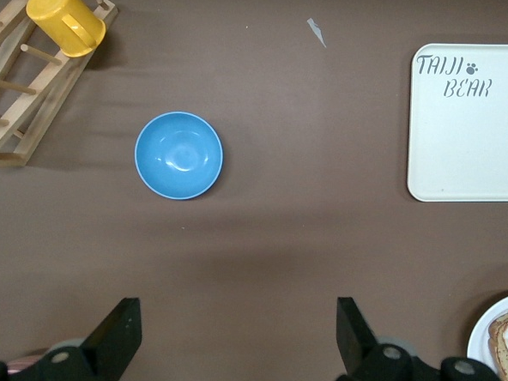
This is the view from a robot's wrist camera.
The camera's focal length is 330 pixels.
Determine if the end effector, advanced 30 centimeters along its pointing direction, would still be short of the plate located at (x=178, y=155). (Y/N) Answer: Y
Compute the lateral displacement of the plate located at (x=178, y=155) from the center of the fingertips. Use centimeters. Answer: left: 12.5
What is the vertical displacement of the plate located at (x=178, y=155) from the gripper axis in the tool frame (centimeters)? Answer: up: 6.6
